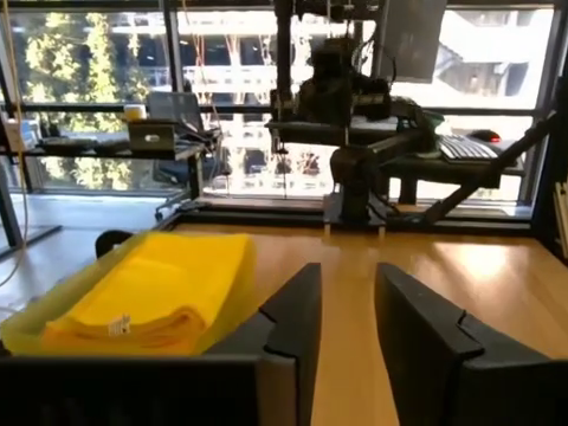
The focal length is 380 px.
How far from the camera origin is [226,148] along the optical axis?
3.52m

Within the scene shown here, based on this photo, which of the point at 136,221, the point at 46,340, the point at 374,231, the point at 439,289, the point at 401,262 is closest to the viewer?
the point at 46,340

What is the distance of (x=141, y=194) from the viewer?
3704 millimetres

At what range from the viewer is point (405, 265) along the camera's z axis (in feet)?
2.05

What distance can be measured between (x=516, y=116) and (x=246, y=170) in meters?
2.42

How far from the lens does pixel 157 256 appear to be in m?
0.49

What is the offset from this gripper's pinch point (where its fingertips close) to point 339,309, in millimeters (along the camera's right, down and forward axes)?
(56, 110, 404)

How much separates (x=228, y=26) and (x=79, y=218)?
2100mm

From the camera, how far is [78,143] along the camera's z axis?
215.4 centimetres

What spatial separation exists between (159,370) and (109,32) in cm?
406.3

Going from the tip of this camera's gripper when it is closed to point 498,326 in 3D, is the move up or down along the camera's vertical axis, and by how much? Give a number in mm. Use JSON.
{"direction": "down", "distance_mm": 123}

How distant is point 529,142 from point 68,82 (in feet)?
12.99

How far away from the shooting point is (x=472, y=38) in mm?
3053

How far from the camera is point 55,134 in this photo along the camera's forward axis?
7.849 ft

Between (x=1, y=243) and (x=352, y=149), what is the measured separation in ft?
10.39

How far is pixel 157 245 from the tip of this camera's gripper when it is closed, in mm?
450

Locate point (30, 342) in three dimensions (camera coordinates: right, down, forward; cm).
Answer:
(-23.8, 12.2, 37.6)

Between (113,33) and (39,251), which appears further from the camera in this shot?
(113,33)

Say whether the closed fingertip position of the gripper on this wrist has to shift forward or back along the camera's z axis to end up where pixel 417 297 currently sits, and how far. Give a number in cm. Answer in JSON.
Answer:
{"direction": "back", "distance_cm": 2.9}

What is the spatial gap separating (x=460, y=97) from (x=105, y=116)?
3186 millimetres

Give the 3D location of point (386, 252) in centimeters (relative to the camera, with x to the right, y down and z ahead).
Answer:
(18.5, 7.2, 67.7)

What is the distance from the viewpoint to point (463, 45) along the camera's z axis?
3080 mm

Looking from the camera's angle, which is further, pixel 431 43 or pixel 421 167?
pixel 431 43

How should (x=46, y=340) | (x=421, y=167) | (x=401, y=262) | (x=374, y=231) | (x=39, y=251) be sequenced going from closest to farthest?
(x=46, y=340) < (x=401, y=262) < (x=374, y=231) < (x=421, y=167) < (x=39, y=251)

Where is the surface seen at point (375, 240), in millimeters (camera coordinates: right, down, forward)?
(177, 54, 725)

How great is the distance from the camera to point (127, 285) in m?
0.41

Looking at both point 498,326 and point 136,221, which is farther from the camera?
point 136,221
